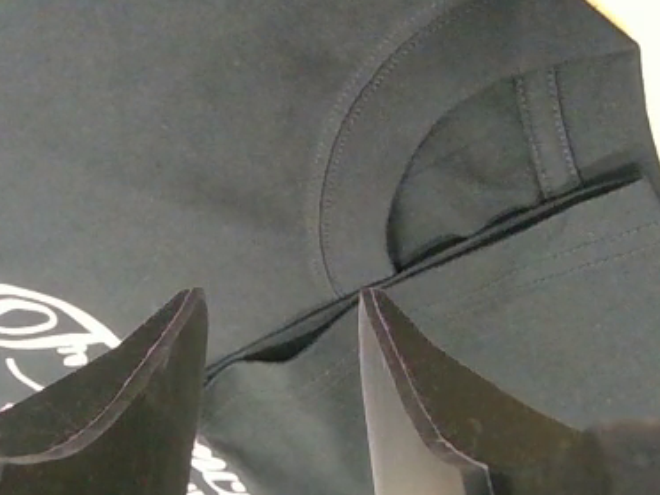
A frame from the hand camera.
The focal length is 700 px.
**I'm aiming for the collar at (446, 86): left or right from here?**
Right.

